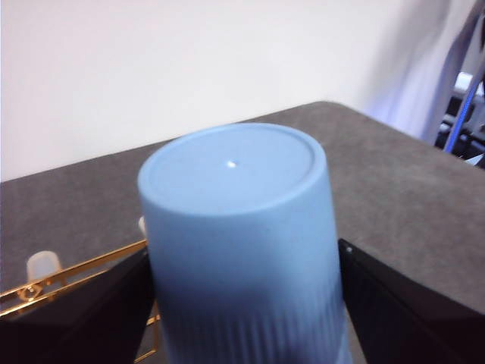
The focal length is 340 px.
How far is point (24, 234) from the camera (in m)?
0.466
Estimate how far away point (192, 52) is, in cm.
62.1
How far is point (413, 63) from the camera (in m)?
1.017
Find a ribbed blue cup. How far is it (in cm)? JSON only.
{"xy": [236, 195], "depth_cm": 9.1}
